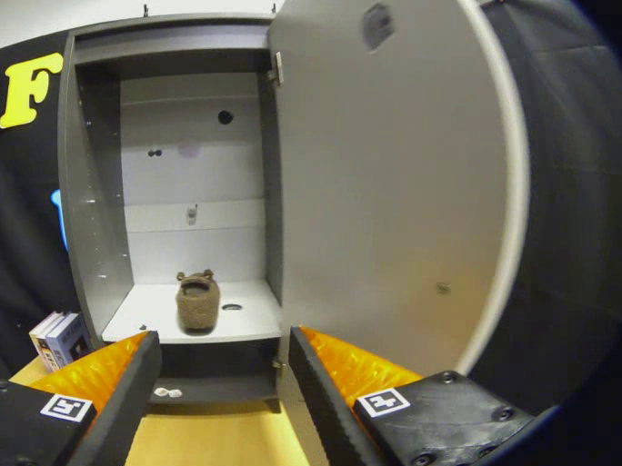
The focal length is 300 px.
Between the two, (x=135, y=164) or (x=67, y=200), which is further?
(x=135, y=164)

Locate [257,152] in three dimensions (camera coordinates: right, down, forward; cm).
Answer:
(-12.4, -22.6, 69.5)

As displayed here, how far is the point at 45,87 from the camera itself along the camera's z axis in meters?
0.55

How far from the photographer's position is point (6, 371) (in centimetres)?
52.0

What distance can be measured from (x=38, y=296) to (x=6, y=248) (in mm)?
216

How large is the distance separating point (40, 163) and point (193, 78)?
57.7 cm

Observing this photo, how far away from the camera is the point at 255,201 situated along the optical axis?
720mm

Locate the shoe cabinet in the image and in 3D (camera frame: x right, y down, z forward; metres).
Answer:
(91, 233), at (-0.371, 0.008, 0.410)

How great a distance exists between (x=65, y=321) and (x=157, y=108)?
65.4cm

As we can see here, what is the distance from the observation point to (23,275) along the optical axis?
60.6 cm

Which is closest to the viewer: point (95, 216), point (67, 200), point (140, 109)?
point (67, 200)

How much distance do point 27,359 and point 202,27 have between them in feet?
4.15

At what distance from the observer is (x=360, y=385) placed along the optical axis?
0.10m

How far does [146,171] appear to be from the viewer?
61.6 cm

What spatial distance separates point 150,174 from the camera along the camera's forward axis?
62.1 centimetres

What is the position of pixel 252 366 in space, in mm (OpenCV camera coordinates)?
(-116, 366, 634)

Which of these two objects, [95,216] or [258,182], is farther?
[258,182]

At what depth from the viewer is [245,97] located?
0.65 meters
